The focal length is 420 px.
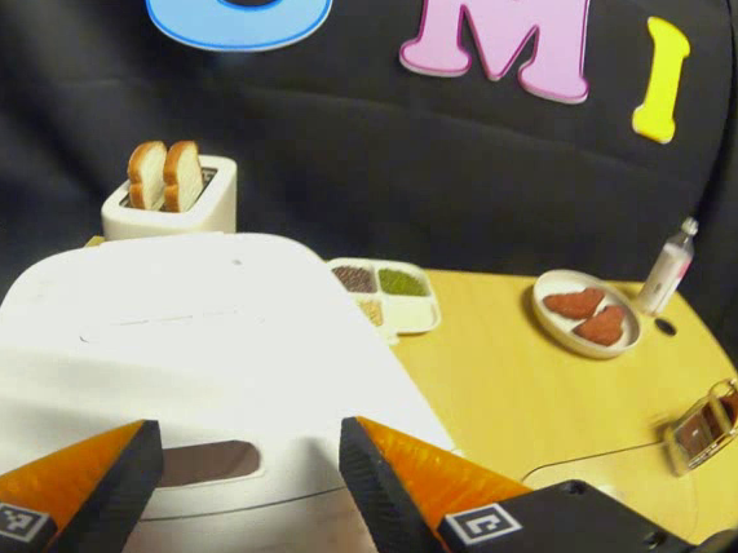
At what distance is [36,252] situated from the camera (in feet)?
1.968

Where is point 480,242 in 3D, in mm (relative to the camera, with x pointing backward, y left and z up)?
(-775, -217, 69)

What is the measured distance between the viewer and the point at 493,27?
0.534m

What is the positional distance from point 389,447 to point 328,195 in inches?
22.89

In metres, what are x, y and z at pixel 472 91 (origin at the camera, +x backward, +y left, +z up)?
(-0.600, -0.189, 0.327)

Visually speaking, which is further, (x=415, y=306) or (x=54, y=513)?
(x=415, y=306)

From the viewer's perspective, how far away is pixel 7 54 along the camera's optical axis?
0.376 m

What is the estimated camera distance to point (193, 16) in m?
0.449

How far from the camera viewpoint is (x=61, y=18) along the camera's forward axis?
0.385 m

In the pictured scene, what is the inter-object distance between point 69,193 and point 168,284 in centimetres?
49.7

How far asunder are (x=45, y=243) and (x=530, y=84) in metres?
0.946

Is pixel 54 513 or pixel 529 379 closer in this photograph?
pixel 54 513

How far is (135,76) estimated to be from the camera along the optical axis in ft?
1.598

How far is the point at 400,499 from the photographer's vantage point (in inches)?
4.02

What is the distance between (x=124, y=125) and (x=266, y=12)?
1.007ft

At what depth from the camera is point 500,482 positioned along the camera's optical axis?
0.353ft

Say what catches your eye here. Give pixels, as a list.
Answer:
- dark oval button [210, 463]
- white rice cooker [193, 337]
